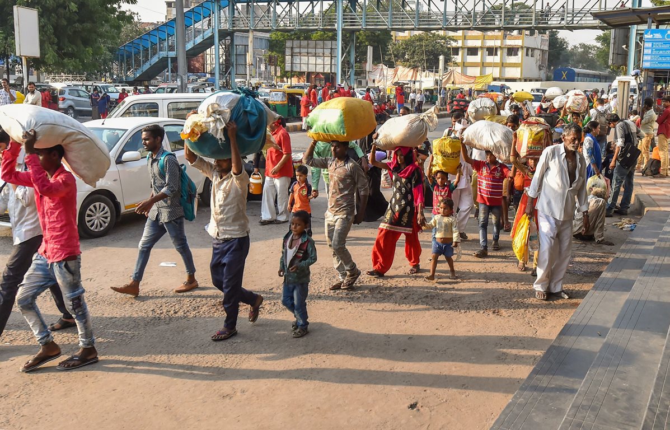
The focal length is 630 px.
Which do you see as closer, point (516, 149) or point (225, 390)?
point (225, 390)

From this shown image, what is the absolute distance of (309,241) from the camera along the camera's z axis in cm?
518

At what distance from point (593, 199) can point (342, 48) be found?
5419 centimetres

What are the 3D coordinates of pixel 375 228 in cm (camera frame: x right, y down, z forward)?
(59, 19, 931)

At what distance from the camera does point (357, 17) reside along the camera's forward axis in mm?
45438

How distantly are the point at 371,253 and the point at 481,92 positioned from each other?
48.1 metres

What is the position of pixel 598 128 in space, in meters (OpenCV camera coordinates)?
(3.89, -1.28, 9.37)

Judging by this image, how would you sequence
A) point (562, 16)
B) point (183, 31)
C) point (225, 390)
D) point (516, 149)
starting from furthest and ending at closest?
1. point (562, 16)
2. point (183, 31)
3. point (516, 149)
4. point (225, 390)

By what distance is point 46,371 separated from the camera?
15.1 ft

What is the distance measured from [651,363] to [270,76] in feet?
213

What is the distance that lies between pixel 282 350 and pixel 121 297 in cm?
209

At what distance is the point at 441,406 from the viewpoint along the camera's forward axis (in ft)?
13.6

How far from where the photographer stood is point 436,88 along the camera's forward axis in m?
52.8

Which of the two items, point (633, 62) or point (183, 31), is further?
point (633, 62)

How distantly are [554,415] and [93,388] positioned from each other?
3.01 m

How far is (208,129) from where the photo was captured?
468 centimetres

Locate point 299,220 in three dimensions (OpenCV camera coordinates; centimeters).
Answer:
(-28, 5, 512)

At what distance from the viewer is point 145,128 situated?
5957 mm

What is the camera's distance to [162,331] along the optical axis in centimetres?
539

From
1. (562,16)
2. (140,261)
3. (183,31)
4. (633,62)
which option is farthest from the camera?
(562,16)

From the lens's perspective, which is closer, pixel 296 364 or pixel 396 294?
pixel 296 364

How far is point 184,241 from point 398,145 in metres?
2.44

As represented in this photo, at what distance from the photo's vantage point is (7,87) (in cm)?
1688
